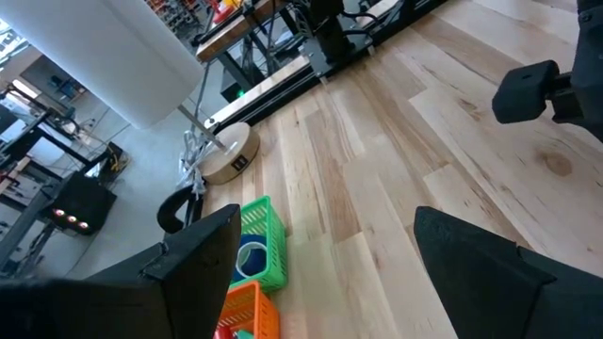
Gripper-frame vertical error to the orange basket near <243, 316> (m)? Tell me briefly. It's 0.226 metres down.
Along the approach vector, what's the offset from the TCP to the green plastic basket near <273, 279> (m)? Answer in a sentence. The approach depth from the fingertips to the green plastic basket near <273, 279> is about 0.186 metres.
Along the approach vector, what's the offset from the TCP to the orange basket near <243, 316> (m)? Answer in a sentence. The approach depth from the fingertips to the orange basket near <243, 316> is about 0.181 metres.
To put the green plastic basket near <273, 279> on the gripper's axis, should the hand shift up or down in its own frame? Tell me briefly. It's down in the gripper's frame.
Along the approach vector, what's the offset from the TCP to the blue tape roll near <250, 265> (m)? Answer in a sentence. The approach depth from the fingertips to the blue tape roll near <250, 265> is about 0.224 metres.
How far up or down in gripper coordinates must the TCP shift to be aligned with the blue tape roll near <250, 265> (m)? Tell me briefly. Go 0.185 metres down.
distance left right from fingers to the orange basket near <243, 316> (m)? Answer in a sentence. Measured left/right from the fingertips, the orange basket near <243, 316> sits 0.082 metres to the left.
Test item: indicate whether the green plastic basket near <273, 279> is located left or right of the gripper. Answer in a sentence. To grasp the green plastic basket near <273, 279>, the jaws have to slide left.
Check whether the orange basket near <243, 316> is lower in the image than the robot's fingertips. Yes.
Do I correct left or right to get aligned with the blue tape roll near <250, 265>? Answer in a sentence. The lateral correction needed for the blue tape roll near <250, 265> is to the left.
